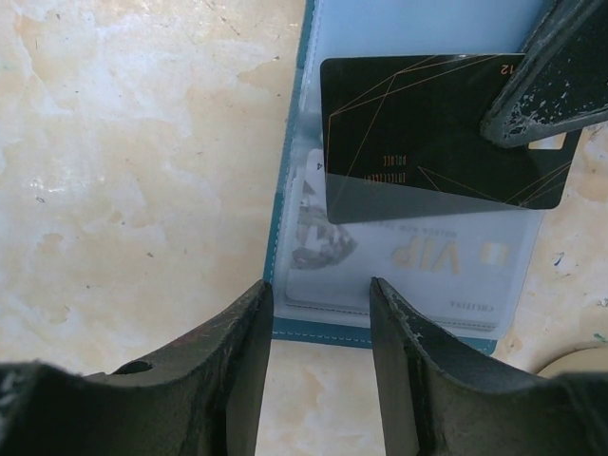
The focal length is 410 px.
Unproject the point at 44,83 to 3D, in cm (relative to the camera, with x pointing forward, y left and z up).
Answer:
(13.5, 8.2, 4.6)

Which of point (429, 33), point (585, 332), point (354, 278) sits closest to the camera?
point (429, 33)

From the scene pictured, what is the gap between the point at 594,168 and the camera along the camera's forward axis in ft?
0.513

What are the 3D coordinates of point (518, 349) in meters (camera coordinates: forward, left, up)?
(0.181, -0.099, -0.056)

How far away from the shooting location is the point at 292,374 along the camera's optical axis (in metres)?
0.176

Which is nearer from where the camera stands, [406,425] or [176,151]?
[406,425]

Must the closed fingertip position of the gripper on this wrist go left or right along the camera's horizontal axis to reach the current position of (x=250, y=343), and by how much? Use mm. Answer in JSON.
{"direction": "left", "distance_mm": 19}

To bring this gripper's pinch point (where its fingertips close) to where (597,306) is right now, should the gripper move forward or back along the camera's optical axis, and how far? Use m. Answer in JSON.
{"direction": "forward", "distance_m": 0.029}

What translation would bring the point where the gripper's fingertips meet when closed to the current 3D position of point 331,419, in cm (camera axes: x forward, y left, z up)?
(3.7, -0.6, -6.6)

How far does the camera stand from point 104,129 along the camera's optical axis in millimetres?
141

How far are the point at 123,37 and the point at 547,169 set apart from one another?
147 millimetres

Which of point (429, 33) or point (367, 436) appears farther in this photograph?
point (367, 436)

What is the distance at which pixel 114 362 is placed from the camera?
0.553ft

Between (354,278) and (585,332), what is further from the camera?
(585,332)

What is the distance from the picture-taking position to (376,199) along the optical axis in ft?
0.460

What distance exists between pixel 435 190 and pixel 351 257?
0.123 ft

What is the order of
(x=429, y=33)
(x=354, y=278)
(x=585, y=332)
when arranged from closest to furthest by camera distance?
1. (x=429, y=33)
2. (x=354, y=278)
3. (x=585, y=332)

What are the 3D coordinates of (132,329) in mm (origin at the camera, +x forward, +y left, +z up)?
(164, 67, -40)

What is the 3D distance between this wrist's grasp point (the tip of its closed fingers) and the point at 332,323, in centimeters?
1.5

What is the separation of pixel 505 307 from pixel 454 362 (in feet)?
0.306

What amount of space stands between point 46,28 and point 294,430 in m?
0.180

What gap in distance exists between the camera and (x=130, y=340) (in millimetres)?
166

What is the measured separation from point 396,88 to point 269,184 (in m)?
0.055

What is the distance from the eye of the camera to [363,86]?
0.129 m

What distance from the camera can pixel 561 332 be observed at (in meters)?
0.180

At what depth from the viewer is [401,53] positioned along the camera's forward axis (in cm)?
12.8

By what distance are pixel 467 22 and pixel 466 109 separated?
26mm
